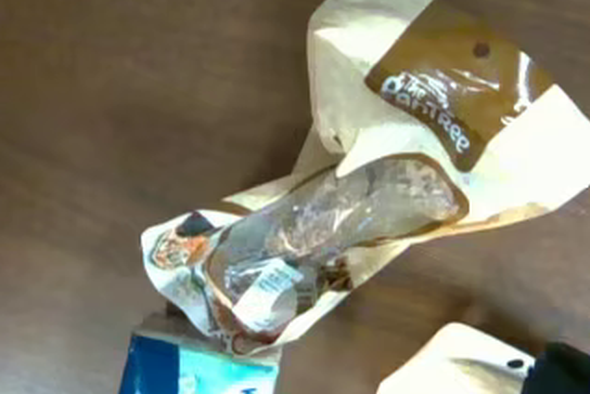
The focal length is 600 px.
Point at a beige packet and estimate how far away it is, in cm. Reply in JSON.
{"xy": [457, 147], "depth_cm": 29.0}
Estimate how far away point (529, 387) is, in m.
0.095
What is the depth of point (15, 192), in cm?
36.2
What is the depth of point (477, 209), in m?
0.294
